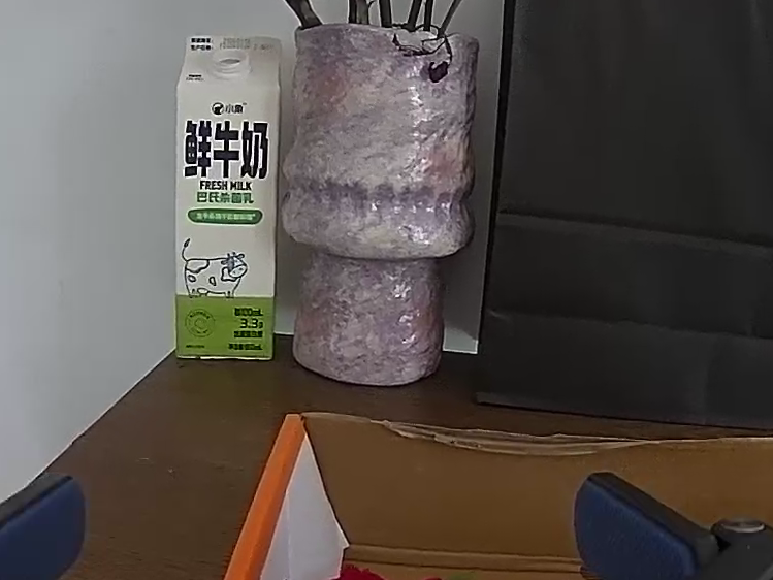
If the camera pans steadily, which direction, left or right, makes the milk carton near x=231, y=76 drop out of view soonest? Right
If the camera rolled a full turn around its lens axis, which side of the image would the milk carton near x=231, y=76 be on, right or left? Left
